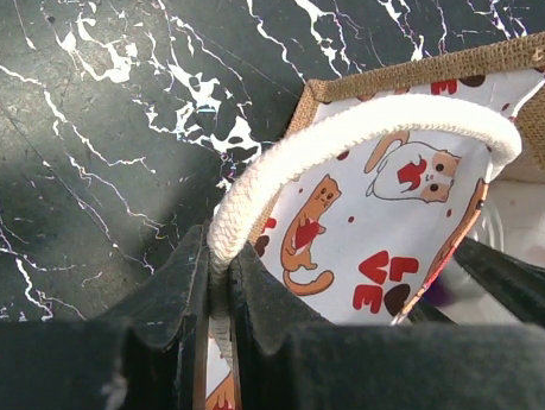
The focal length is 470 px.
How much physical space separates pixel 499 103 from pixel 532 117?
1.02 inches

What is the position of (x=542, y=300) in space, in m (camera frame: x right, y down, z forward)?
(0.093, 0.033, 0.172)

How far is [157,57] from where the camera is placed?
0.259 metres

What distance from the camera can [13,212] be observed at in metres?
0.230

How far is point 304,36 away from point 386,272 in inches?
7.18

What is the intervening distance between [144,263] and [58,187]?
0.065m

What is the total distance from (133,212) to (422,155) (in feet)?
0.512

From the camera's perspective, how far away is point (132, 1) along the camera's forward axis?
249 millimetres

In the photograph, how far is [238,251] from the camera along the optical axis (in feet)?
0.397

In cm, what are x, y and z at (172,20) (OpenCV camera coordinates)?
(-5.8, -10.7, 26.2)

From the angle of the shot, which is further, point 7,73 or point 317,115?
point 317,115

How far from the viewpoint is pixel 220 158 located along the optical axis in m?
0.285

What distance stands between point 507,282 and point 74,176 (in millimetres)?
207

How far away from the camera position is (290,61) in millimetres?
303

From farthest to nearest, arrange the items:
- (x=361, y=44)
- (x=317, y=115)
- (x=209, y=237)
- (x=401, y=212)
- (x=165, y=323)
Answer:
(x=361, y=44) → (x=317, y=115) → (x=401, y=212) → (x=209, y=237) → (x=165, y=323)

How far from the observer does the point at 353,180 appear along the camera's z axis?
0.228m

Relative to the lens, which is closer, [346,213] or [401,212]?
[401,212]

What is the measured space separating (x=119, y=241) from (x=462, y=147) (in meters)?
0.181

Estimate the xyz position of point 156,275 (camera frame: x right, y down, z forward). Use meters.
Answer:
(-0.026, 0.016, 0.103)

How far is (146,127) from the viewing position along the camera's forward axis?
0.855 feet

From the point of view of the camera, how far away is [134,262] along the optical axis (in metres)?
0.265

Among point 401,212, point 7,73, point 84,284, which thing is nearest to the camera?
point 401,212

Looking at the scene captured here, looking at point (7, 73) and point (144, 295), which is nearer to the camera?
point (144, 295)
